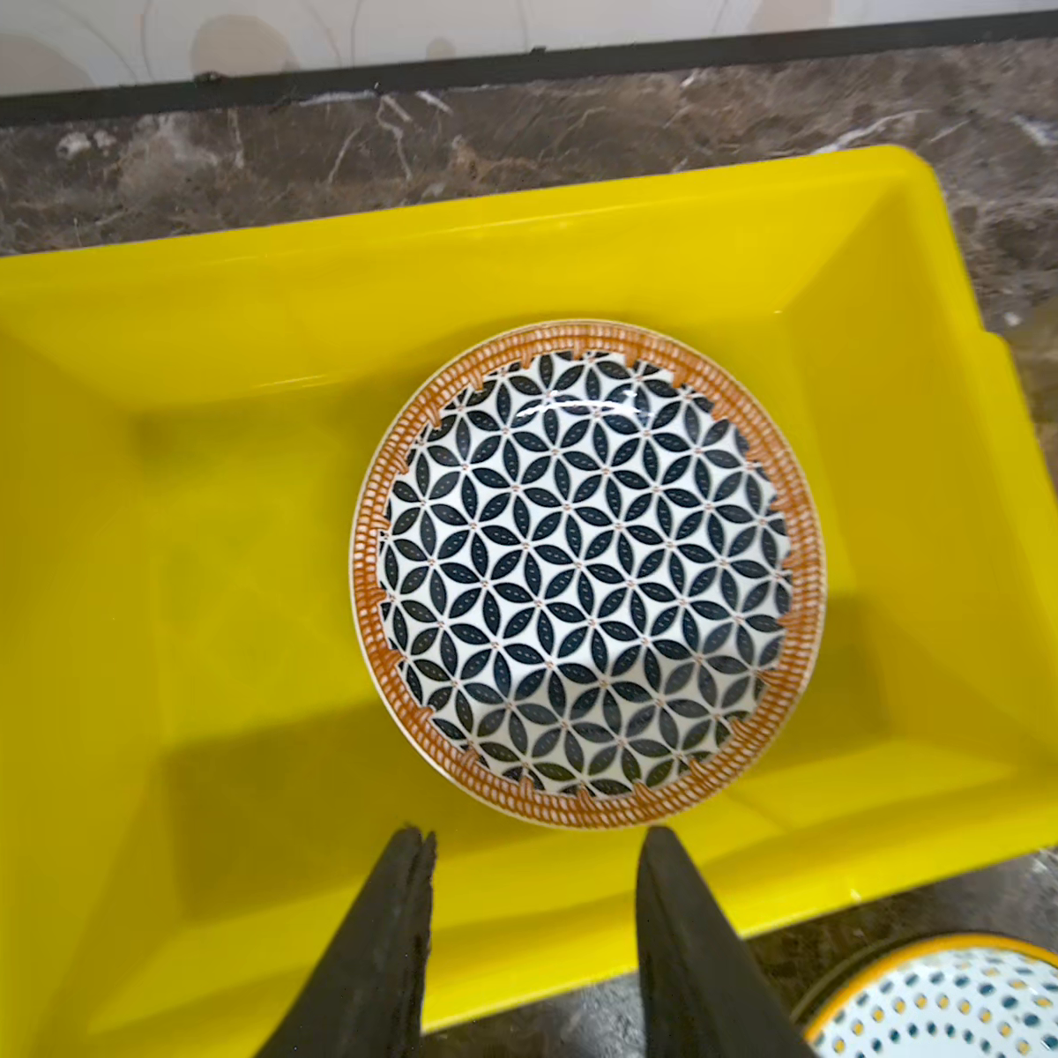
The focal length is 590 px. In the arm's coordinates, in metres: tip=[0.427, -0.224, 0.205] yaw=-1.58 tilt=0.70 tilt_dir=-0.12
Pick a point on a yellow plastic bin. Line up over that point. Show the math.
Yellow plastic bin: pixel (334, 239)
Spot straight below the gripper: (491, 755)
Gap right in the image: about -0.058 m
Gap up in the image: about 0.167 m
Image right, in the arm's axes = (cos(yaw), sin(yaw)) = (cos(-1.58), sin(-1.58)) = (-0.009, -1.000)
Image up, in the arm's axes = (-sin(yaw), cos(yaw)) = (1.000, -0.009)
Move = gap right * image right + gap up * image up = -0.058 * (-0.009, -1.000) + 0.167 * (1.000, -0.009) = (0.168, 0.056) m
Goal = tip + move = (0.427, -0.224) + (0.168, 0.056) = (0.595, -0.168) m
Length of the move = sqrt(0.168^2 + 0.056^2) = 0.177 m
Lined up already (within 0.02 m)? 0.177 >= 0.02, so no
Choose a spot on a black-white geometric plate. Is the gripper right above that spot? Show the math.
Black-white geometric plate: pixel (585, 567)
Spot straight below the gripper: (491, 755)
Gap right in the image: about 0.044 m
Gap up in the image: about 0.075 m
Image right, in the arm's axes = (cos(yaw), sin(yaw)) = (cos(-1.58), sin(-1.58)) = (-0.009, -1.000)
Image up, in the arm's axes = (-sin(yaw), cos(yaw)) = (1.000, -0.009)
Move = gap right * image right + gap up * image up = 0.044 * (-0.009, -1.000) + 0.075 * (1.000, -0.009) = (0.075, -0.045) m
Goal = tip + move = (0.427, -0.224) + (0.075, -0.045) = (0.502, -0.269) m
Length of the move = sqrt(0.075^2 + (-0.045)^2) = 0.087 m
Lined up (within 0.02 m)? 0.087 >= 0.02, so no
